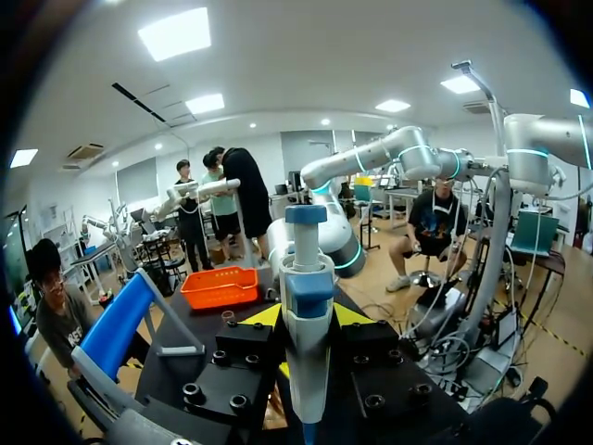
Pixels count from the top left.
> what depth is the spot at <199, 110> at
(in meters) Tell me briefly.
The spot at <199, 110> is at a depth of 2.46 metres.
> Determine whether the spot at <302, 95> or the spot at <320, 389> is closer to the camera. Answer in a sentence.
In this photo, of the spot at <302, 95> and the spot at <320, 389>, the one closer to the camera is the spot at <320, 389>.
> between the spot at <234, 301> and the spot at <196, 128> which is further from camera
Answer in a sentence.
When the spot at <234, 301> and the spot at <196, 128> are compared by camera distance, the farther is the spot at <196, 128>.
